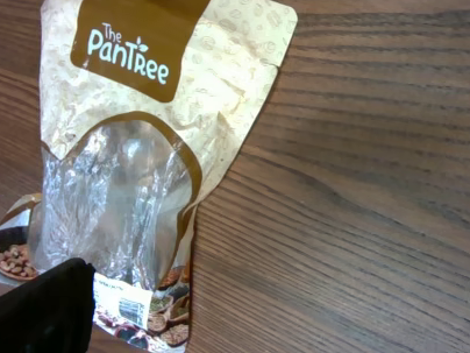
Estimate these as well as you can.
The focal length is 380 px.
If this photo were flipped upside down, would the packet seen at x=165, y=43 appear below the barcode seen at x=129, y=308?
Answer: Yes.
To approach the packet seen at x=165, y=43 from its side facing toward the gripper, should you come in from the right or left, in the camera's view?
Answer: Right.
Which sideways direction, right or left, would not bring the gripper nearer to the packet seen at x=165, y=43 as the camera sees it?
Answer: Right.
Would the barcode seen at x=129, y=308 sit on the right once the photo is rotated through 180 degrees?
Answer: Yes.
